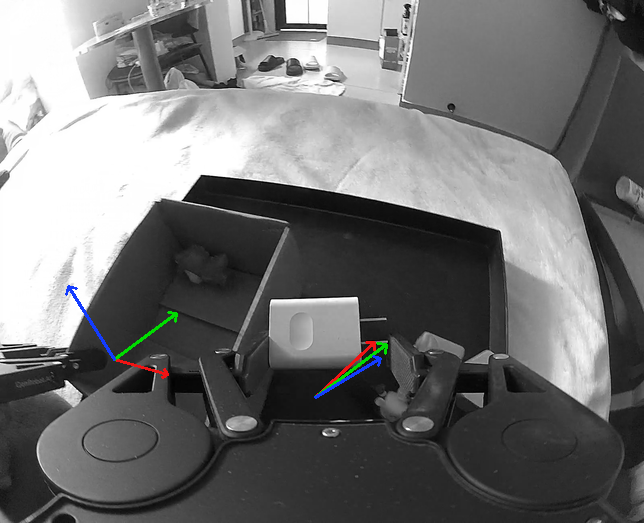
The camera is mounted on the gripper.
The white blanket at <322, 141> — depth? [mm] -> approximately 520 millimeters
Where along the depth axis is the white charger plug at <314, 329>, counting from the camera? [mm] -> approximately 132 millimeters
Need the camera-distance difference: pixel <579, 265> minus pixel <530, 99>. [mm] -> approximately -790 millimeters
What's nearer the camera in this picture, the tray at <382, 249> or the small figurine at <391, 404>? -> the small figurine
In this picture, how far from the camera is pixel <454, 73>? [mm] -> approximately 1217 millimeters
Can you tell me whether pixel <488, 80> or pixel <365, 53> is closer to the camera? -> pixel <488, 80>
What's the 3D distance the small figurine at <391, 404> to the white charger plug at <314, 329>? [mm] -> approximately 161 millimeters
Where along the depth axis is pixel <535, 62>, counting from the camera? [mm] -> approximately 965 millimeters
